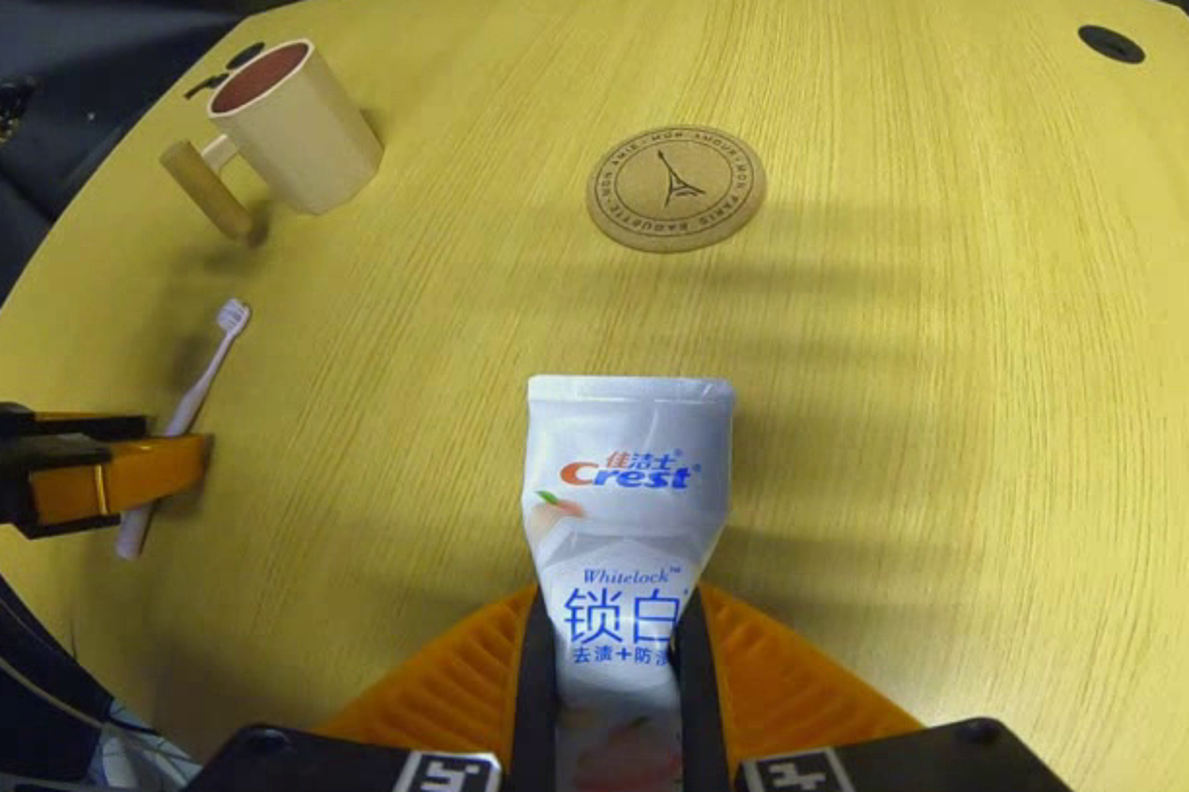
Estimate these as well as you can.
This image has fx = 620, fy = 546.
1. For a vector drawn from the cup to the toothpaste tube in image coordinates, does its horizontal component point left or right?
right
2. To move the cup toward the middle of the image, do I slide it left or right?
right
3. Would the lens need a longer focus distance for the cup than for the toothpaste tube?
yes
